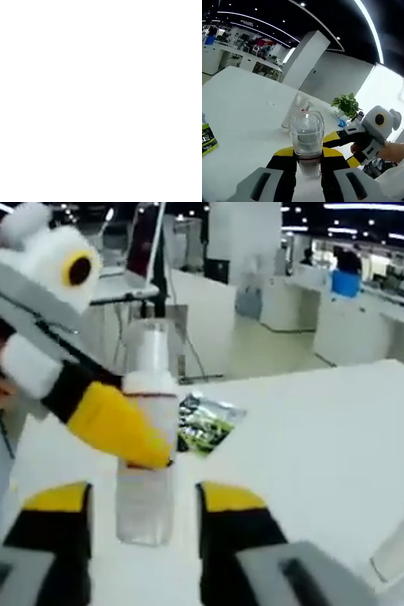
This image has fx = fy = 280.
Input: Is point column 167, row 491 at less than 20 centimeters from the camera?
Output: yes
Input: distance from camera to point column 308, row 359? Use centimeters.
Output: 281 centimeters
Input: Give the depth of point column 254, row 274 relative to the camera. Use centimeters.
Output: 389 centimeters
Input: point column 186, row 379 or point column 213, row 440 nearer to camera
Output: point column 213, row 440
